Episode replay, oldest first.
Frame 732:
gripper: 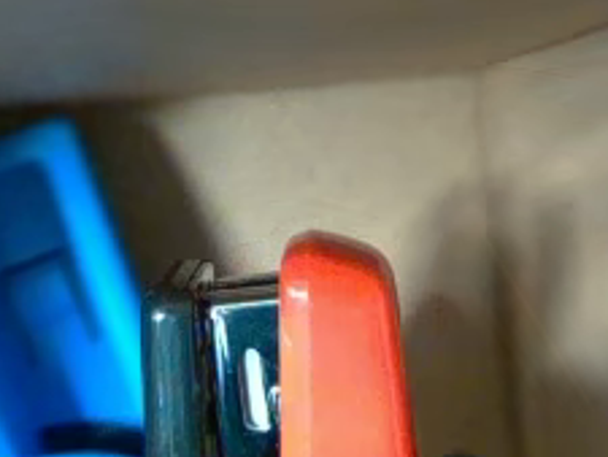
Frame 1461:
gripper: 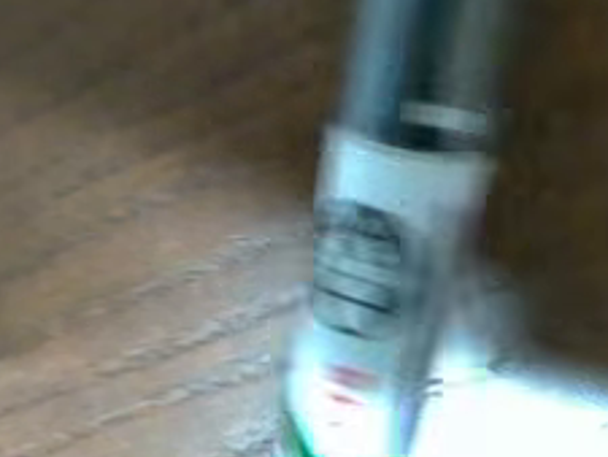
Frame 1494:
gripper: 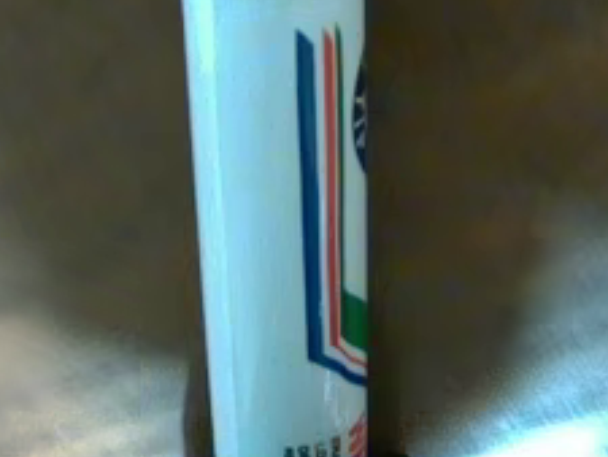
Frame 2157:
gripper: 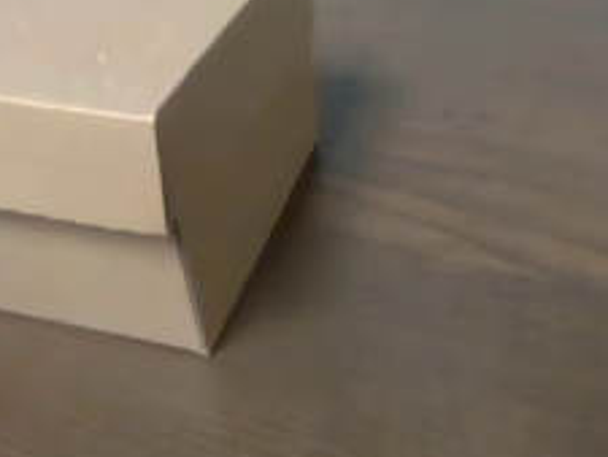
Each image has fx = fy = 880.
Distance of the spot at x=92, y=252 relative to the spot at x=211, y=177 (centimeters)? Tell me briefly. 4.7 cm or so.
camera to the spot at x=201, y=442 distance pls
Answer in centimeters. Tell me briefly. Somewhere near 28.6 cm.
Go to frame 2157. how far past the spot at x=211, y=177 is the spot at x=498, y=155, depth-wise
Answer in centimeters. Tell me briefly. by 9.6 cm
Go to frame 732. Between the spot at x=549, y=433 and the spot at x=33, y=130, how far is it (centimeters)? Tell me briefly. About 10.3 cm, straight-line.
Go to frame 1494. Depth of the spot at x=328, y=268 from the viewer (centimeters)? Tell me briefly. Roughly 7.6 cm.
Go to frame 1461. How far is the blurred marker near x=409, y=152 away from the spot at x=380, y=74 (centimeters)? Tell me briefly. Estimated: 0.8 cm.
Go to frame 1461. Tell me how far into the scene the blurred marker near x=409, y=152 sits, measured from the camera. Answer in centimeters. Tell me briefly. Looks like 8.7 cm.
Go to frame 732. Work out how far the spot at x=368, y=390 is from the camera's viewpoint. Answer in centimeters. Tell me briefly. Roughly 7.5 cm from the viewpoint.
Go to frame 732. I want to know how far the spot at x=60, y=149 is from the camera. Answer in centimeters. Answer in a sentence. That's 13.3 cm.
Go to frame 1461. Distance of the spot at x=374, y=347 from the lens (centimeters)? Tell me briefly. Approximately 9.5 cm.
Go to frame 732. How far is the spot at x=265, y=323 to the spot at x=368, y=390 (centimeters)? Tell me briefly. ~1.1 cm
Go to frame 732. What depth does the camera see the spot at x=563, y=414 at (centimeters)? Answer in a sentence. I'd say 15.4 cm.
